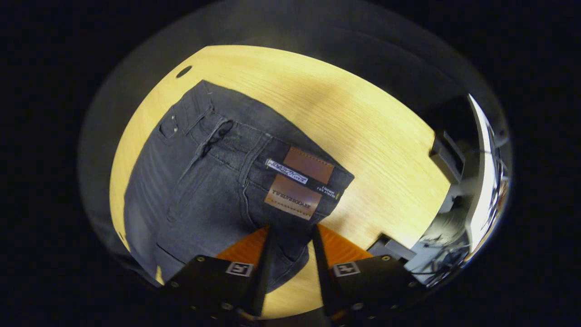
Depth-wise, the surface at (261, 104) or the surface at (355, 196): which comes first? surface at (355, 196)
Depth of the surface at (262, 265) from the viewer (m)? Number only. 0.069
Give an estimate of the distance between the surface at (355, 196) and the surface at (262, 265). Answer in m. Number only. 0.113
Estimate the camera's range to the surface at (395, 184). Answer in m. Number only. 0.135
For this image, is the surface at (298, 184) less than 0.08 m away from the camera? no
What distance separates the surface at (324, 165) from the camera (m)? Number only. 0.142
